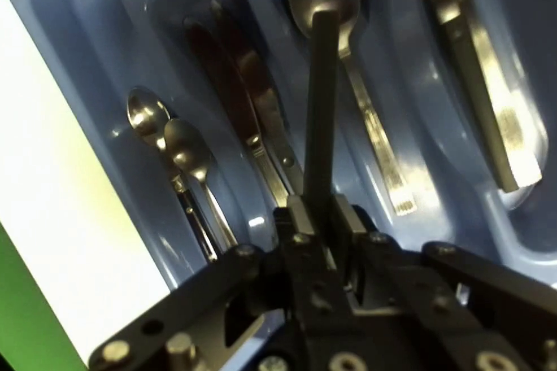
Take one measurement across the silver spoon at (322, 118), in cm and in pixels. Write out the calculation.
True size ≈ 1.1 cm
Edge pixels: (307, 118), (334, 119)
Apparent size = sqrt((334 - 307)^2 + (119 - 118)^2) = 27 px
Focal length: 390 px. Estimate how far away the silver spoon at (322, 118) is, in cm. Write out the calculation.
Distance = focal length * true size / apparent size = 390 * 1.1 / 27 = 15.9 cm
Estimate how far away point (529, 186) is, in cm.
24.6
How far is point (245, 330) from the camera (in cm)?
11.5
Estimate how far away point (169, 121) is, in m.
0.28
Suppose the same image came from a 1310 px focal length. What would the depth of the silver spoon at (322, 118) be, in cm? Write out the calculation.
Distance = focal length * true size / apparent size = 1310 * 1.1 / 27 = 53.4 cm
